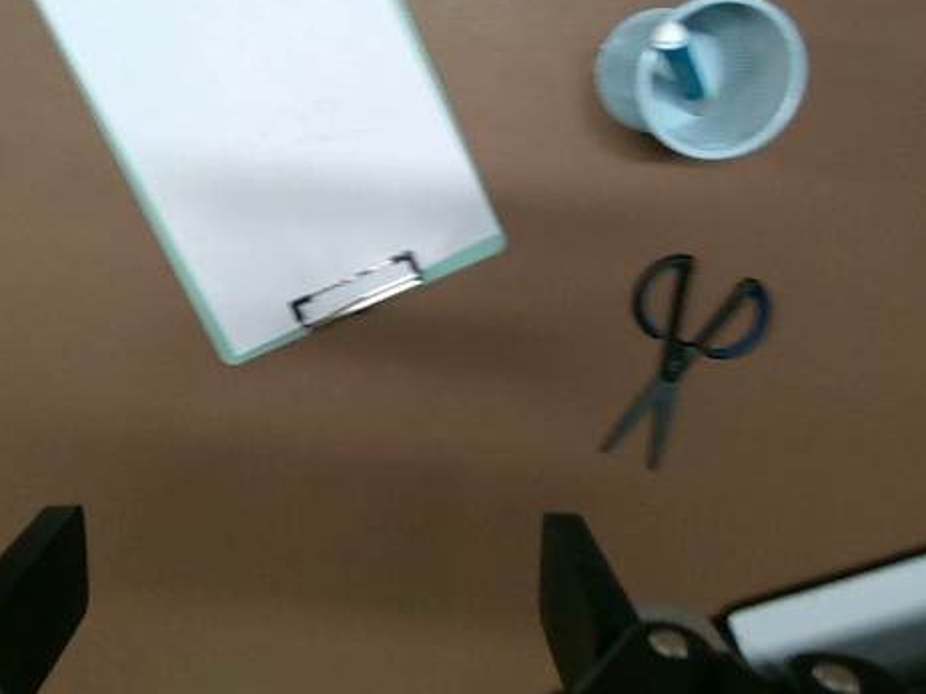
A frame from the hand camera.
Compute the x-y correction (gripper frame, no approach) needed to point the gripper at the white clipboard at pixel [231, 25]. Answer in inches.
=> To center the white clipboard at pixel [231, 25] on the tool axis, the gripper moves 3.1 in left and 6.6 in up.
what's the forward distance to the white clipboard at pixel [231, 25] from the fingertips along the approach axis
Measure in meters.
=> I'd say 0.376 m.
